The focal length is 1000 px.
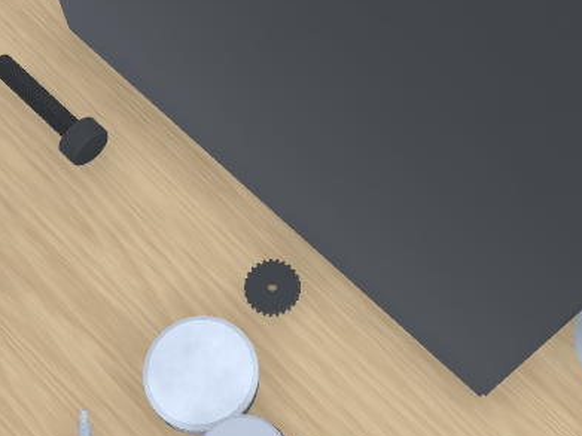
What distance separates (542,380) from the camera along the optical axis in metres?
0.777

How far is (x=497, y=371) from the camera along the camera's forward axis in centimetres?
69.3

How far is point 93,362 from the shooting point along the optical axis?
2.553ft

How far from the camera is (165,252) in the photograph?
2.653 feet

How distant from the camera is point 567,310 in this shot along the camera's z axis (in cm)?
52.9

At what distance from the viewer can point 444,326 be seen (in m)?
0.709

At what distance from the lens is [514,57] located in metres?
0.388
